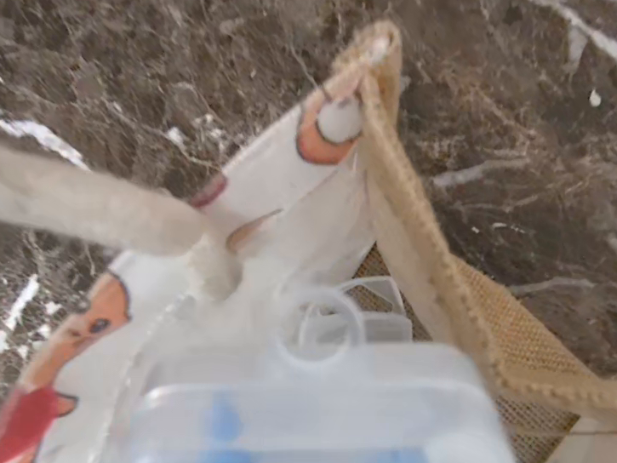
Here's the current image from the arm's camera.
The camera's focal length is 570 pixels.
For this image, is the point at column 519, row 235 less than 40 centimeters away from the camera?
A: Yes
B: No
A
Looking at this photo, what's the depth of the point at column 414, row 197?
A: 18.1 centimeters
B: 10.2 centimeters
B
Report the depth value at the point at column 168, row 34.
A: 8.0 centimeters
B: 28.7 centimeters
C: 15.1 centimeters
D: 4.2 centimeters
B
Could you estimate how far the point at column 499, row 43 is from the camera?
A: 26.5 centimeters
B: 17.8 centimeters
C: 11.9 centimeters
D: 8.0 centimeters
A
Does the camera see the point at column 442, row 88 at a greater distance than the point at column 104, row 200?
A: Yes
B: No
A
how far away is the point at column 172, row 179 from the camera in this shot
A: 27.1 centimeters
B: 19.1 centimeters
A
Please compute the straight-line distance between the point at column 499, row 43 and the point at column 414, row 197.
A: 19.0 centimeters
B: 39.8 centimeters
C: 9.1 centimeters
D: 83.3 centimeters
A
